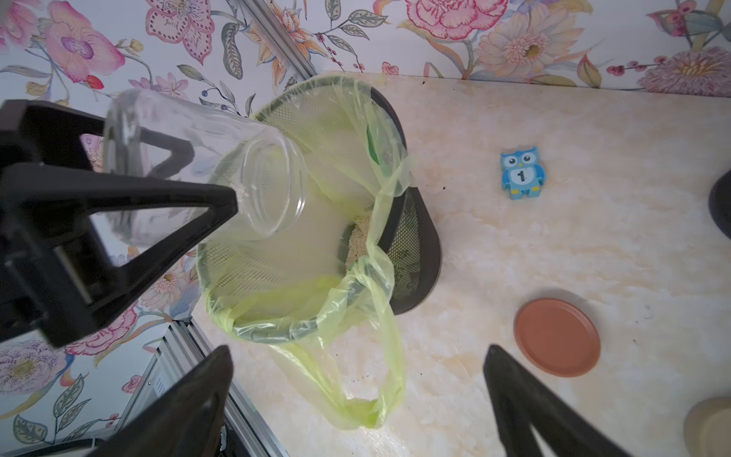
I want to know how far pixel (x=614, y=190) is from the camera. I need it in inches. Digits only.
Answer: 13.1
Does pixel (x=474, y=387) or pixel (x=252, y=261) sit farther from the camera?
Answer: pixel (x=474, y=387)
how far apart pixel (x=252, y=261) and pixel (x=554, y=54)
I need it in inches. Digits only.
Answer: 19.1
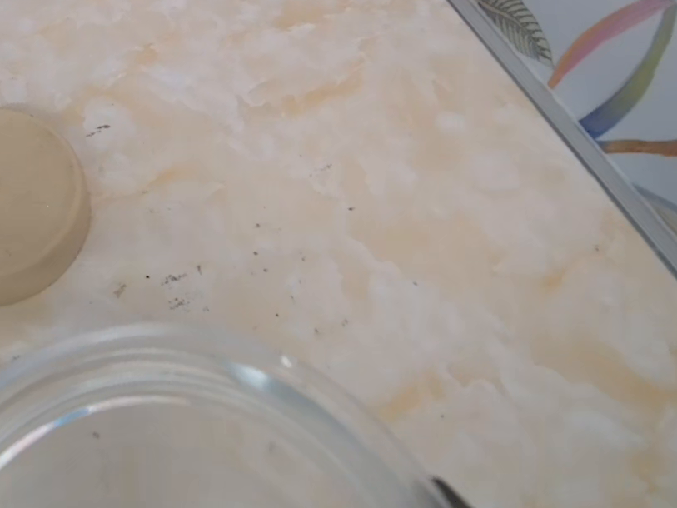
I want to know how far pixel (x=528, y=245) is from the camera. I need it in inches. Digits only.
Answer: 12.2
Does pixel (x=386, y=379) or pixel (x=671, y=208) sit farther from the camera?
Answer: pixel (x=671, y=208)
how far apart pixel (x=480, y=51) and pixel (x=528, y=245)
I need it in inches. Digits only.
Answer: 4.7
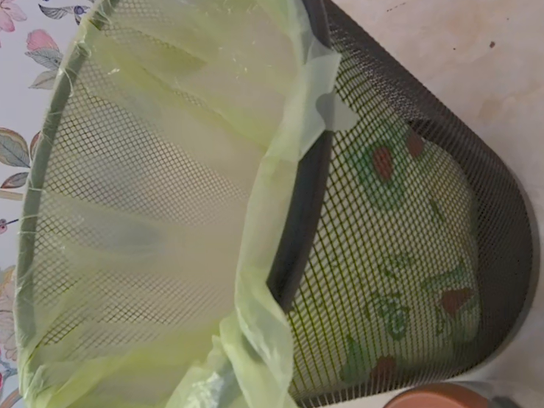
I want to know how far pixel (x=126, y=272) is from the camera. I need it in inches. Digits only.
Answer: 12.5
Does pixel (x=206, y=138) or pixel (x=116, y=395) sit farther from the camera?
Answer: pixel (x=206, y=138)
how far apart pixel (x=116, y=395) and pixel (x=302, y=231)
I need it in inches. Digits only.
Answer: 5.2
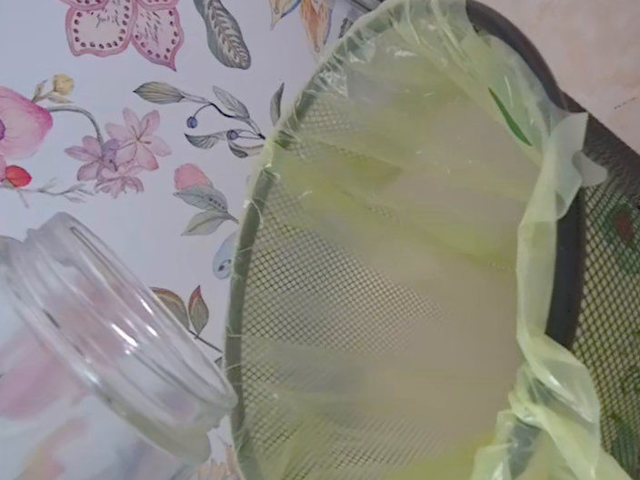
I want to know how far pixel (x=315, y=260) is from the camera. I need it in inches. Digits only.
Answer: 14.1
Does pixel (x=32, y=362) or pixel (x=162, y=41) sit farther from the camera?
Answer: pixel (x=162, y=41)
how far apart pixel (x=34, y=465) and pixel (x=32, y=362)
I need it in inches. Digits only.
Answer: 0.8
